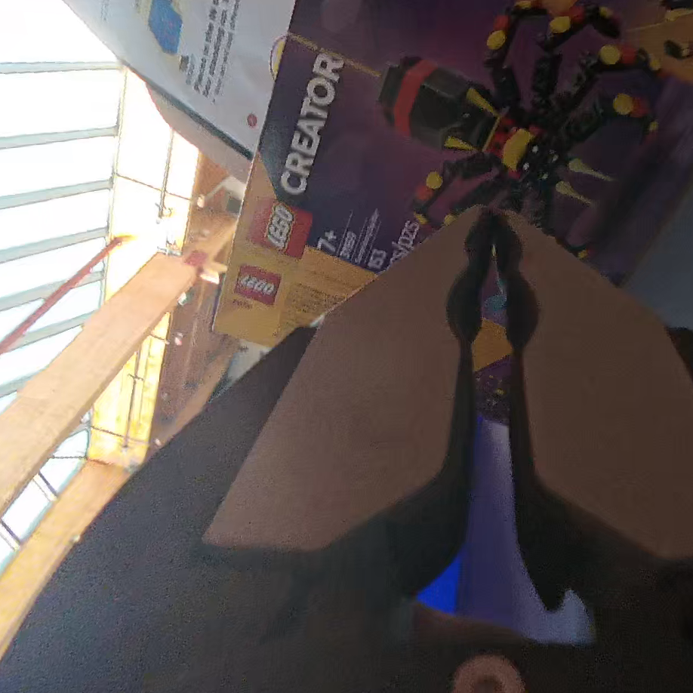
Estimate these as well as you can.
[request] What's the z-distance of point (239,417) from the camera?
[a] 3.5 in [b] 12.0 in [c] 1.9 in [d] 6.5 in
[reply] [a]
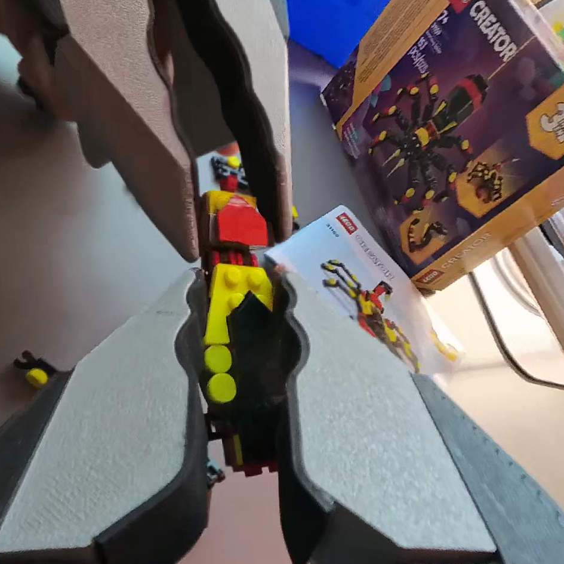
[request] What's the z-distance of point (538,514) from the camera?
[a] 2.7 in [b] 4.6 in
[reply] [a]
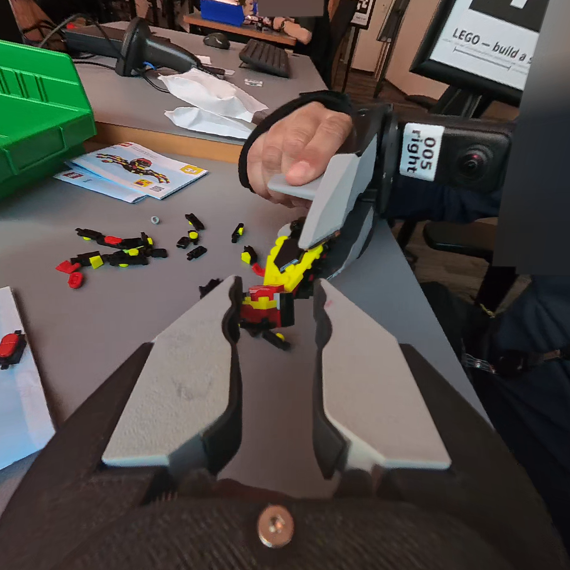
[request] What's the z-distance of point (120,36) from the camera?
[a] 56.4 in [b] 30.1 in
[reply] [b]
